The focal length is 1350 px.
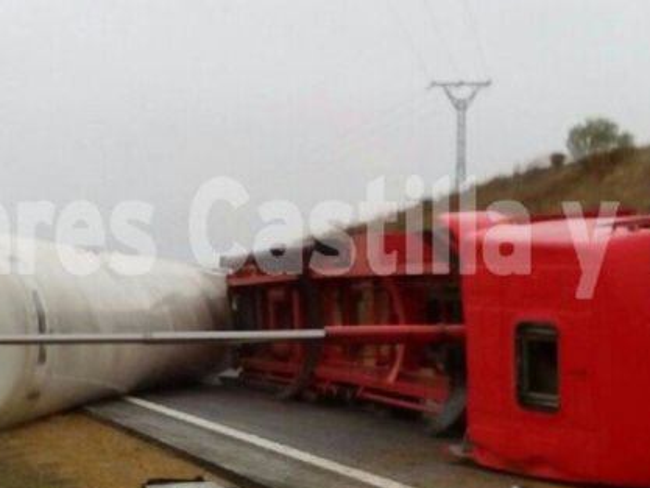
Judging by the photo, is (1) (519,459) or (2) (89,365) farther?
(2) (89,365)

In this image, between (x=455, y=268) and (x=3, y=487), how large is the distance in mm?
3415

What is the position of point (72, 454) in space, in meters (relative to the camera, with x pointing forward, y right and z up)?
(8.87, -1.67, -1.39)

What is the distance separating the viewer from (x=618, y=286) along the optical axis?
21.6 feet

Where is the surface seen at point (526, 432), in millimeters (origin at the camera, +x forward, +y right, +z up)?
(7177, 1073, -1006)

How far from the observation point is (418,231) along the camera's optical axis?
32.5ft

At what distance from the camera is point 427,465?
775 centimetres

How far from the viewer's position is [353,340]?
8.47 m

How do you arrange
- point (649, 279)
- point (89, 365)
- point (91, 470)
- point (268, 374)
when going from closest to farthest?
point (649, 279), point (91, 470), point (89, 365), point (268, 374)

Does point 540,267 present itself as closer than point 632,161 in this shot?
Yes

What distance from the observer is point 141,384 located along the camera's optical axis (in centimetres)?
1284

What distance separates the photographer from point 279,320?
1356 centimetres

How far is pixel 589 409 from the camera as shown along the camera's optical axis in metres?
6.72

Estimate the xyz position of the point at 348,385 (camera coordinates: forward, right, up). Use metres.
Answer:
(11.43, 0.20, -1.20)

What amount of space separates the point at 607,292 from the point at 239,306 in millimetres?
8780

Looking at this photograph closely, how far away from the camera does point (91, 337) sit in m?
8.60

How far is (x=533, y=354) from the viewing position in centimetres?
710

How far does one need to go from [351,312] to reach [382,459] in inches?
141

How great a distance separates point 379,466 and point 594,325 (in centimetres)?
175

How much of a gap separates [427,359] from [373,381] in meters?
0.73

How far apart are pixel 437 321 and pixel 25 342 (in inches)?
122

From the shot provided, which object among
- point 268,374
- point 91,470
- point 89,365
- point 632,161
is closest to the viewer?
point 91,470

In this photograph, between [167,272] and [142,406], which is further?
[167,272]
